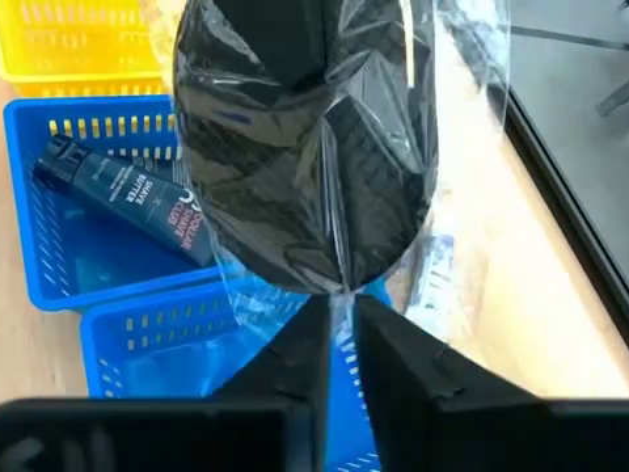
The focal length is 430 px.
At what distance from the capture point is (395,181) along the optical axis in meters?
0.096

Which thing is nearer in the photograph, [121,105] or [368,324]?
[368,324]

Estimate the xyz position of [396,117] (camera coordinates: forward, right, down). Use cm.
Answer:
(9.5, 1.8, -2.6)

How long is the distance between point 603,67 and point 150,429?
338.8 centimetres

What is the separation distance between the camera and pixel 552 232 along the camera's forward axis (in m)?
0.411

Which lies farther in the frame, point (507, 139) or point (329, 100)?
point (507, 139)

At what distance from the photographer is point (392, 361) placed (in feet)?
0.246

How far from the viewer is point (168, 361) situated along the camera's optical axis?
0.752 ft

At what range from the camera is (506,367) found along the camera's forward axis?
31.7cm

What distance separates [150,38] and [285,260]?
10.32 inches

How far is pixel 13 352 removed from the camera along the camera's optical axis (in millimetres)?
206

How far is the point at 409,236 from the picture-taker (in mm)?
98

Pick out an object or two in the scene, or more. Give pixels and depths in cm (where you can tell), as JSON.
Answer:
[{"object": "dark tube", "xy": [126, 197], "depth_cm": 21.1}, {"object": "clear plastic wrapper", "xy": [309, 157]}]

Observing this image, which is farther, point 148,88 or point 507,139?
point 507,139

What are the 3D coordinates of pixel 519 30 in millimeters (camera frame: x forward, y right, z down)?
(2521, 1195, -1198)

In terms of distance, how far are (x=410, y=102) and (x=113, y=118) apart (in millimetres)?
194

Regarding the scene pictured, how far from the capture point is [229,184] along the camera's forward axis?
0.102m

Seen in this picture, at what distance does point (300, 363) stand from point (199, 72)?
0.072 meters
